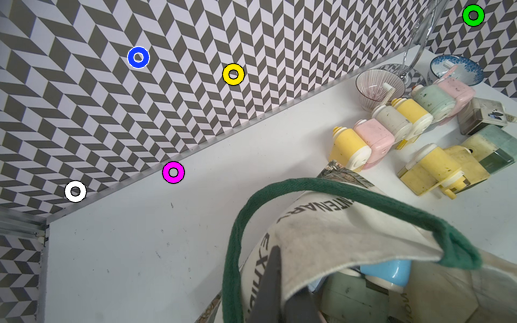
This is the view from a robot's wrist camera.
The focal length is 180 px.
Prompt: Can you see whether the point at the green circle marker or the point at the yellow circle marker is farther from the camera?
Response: Probably the point at the green circle marker.

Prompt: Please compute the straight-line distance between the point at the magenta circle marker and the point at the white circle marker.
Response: 21.5cm or so.

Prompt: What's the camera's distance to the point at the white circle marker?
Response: 41.8cm.

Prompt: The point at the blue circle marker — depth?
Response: I'd say 30.5cm.

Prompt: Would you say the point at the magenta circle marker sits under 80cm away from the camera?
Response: yes

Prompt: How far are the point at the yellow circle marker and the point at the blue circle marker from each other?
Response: 17.5cm

